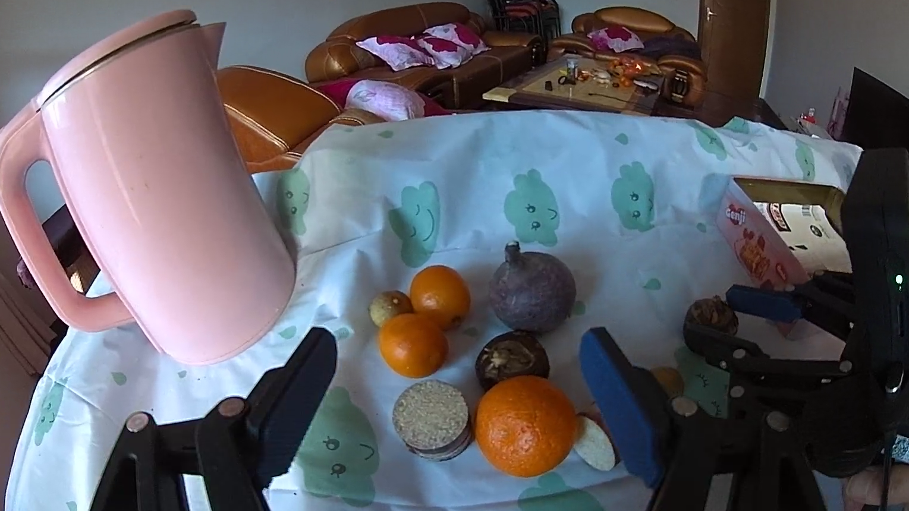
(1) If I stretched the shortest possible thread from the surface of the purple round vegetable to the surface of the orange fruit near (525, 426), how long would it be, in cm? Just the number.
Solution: 4.3
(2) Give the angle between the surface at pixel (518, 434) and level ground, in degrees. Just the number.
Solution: 42
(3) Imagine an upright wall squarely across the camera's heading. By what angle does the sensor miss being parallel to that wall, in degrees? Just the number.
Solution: 41
